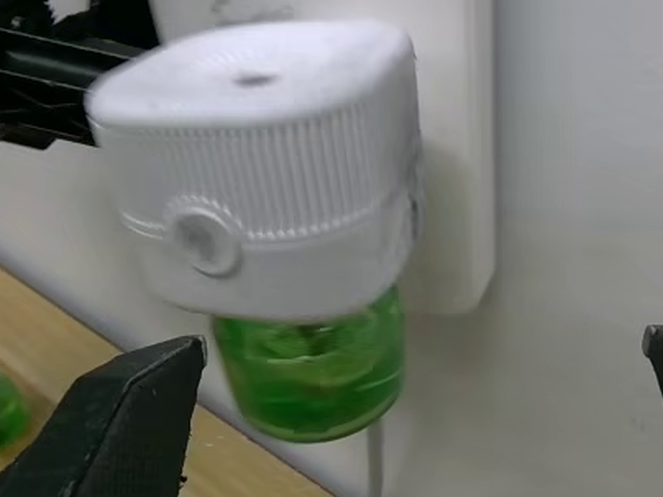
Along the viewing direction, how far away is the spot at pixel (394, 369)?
About 152 millimeters.
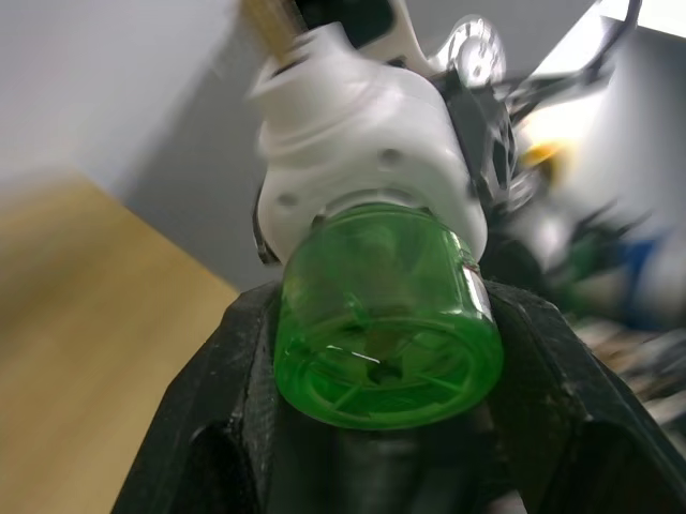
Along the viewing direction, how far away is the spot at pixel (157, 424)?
About 60 millimeters.
